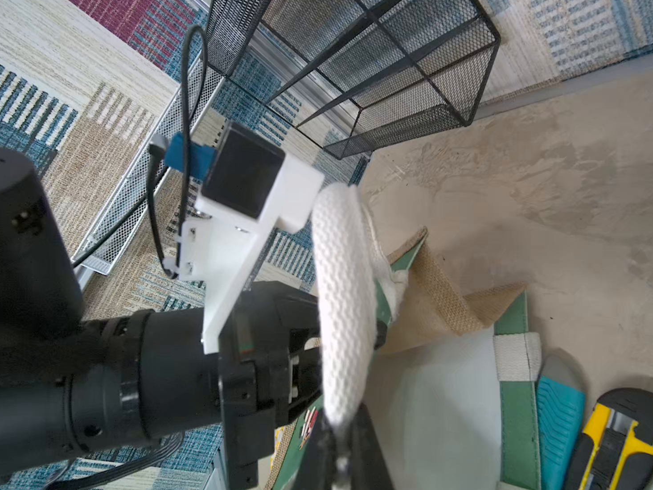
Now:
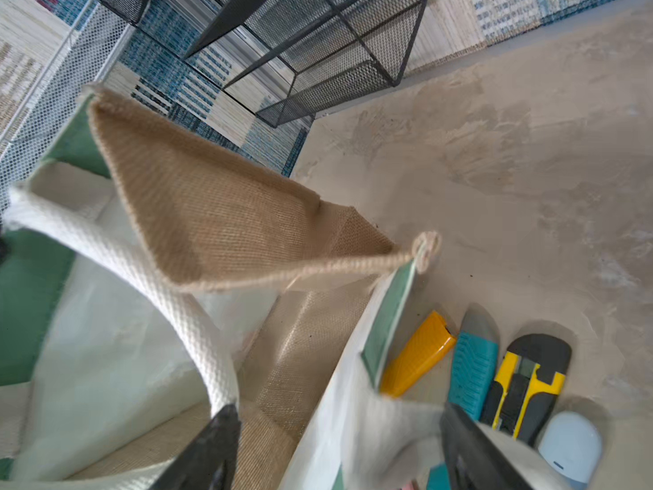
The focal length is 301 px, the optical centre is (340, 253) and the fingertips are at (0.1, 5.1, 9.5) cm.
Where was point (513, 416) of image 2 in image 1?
[606, 474]
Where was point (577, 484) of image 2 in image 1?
out of view
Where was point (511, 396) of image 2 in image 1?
[604, 451]
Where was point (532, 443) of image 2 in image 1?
out of view
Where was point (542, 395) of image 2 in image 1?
[641, 456]
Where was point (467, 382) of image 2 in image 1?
[550, 430]
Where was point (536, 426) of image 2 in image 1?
[635, 489]
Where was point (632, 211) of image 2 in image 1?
out of view
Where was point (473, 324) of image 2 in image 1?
[556, 370]
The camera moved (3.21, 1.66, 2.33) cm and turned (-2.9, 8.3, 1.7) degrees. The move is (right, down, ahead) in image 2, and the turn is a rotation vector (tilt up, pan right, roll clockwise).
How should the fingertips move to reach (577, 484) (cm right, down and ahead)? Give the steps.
In image 1: out of view, so can't triangulate
Depth by eye ≈ 18.4 cm
Right of the camera ≈ 14.5 cm
Down from the camera ≈ 13.2 cm
Offset = (right, down, depth) − fingertips = (14.5, 13.2, 18.4) − (0.1, 5.1, 9.5) = (14.4, 8.1, 8.9) cm
Would closing now pinch that exact spot? no
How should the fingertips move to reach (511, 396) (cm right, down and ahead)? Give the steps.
In image 1: (604, 451)
Lens distortion: small
Corrected for the turn = (604, 451) rotated by (2.9, -8.3, -1.7) degrees = (534, 405)
Shift in x = 534 − 511 = 23 px
Pixels from centre = 534 − 340 = 194 px
Depth = (focal length × move right − pixels from centre × move ahead) / shift = (301 × 3.21 − 194 × 2.33) / 23 = (966.21 − 452.02) / 23 = 514.19 / 23 = 22.4 cm
Right of the camera ≈ 12.8 cm
Down from the camera ≈ 9.9 cm
Offset = (right, down, depth) − fingertips = (12.8, 9.9, 22.4) − (0.1, 5.1, 9.5) = (12.7, 4.8, 12.9) cm
Would closing now pinch that exact spot? no
